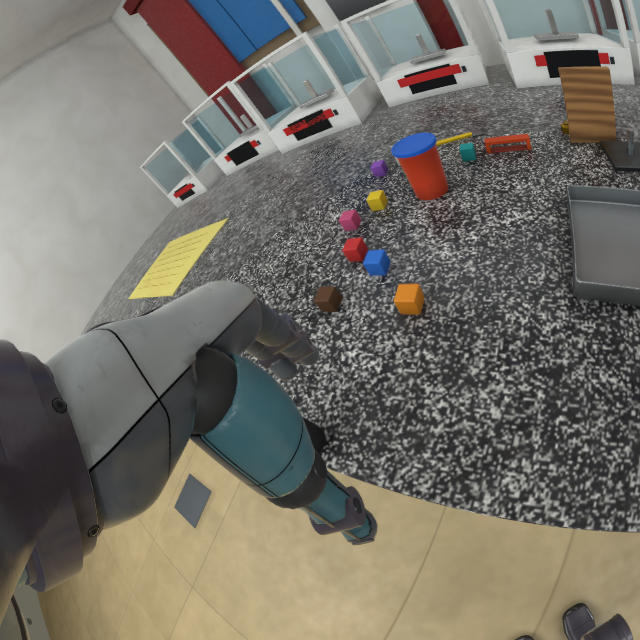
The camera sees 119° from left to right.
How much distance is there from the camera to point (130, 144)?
7.509 feet

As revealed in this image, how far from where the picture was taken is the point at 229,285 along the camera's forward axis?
0.140 m

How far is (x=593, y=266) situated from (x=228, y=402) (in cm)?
47.5

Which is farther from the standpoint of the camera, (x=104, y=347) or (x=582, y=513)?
(x=582, y=513)

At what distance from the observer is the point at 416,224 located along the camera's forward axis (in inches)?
21.89

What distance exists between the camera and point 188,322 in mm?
96

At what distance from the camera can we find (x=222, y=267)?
907mm

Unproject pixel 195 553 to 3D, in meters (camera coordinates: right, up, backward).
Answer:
(-0.687, -1.289, -1.265)

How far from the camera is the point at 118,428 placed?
0.187 feet

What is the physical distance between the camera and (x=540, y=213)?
409 mm

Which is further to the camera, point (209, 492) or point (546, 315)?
point (209, 492)

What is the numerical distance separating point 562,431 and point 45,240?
3097 mm

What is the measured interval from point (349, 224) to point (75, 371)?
63.5 centimetres

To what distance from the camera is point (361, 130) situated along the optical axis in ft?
3.492

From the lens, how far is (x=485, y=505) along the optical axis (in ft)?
0.805

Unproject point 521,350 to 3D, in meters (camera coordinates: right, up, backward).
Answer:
(0.245, -0.037, -0.320)

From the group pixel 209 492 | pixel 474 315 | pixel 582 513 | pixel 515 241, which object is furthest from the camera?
pixel 209 492

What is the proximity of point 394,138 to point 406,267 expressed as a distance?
2.039 feet

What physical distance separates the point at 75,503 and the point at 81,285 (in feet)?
9.548

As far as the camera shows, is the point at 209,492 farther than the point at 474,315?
Yes

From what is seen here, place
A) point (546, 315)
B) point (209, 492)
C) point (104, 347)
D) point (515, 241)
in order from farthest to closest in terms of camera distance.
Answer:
point (209, 492) > point (515, 241) > point (546, 315) > point (104, 347)

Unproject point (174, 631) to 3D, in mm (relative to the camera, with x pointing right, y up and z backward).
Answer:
(-825, -1766, -959)

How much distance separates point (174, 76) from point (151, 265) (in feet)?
8.439
